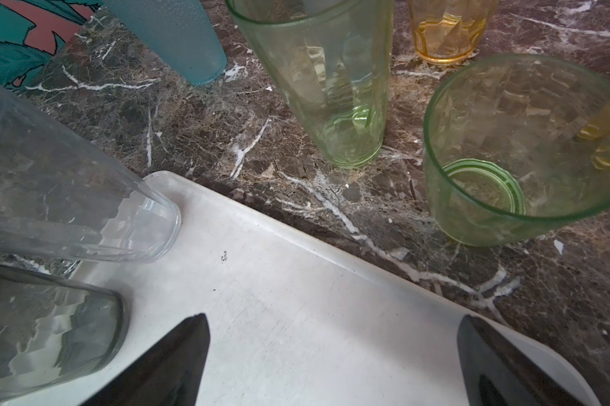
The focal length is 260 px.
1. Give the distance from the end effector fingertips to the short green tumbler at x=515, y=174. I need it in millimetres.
It measures 172 mm.
